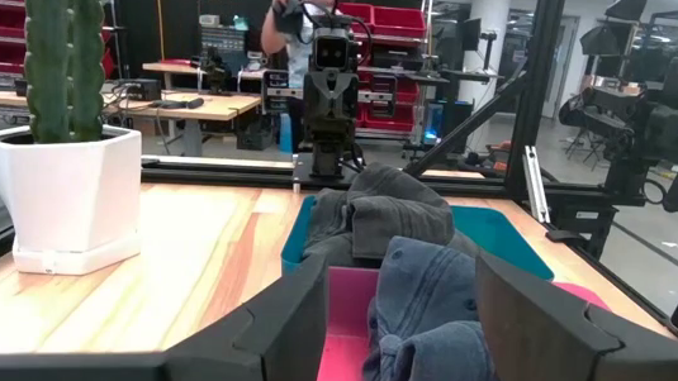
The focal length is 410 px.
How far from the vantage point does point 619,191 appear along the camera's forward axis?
804 mm

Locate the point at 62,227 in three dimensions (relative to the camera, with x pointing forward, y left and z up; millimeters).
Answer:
(440, 285, -38)

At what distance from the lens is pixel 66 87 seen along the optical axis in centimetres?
43.0

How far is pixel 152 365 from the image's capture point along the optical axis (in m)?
0.037

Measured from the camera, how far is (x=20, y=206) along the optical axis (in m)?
0.429

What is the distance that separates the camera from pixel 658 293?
2.152 m

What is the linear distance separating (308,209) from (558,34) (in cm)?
54.1

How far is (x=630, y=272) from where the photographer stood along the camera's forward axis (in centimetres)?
236.2

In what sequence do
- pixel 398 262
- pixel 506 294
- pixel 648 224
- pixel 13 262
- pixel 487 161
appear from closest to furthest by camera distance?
pixel 506 294 < pixel 398 262 < pixel 13 262 < pixel 487 161 < pixel 648 224

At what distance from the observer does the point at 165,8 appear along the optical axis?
4.166 metres

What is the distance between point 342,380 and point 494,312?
0.268 m

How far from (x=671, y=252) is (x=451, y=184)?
2.838 metres

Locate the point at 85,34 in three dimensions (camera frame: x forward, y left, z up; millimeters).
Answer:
(428, 252, 155)

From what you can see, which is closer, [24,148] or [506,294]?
[506,294]

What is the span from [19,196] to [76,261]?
0.082 metres

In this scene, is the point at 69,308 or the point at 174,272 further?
the point at 174,272

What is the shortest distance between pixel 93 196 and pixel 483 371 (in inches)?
16.18

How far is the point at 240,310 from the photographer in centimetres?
7.5

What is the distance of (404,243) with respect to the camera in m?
0.330

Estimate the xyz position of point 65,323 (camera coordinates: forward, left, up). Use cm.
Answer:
(37.8, 24.5, -12.0)

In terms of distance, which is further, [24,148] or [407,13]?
[407,13]

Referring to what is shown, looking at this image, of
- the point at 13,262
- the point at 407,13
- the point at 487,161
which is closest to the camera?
the point at 13,262

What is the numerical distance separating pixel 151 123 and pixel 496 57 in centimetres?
350.6
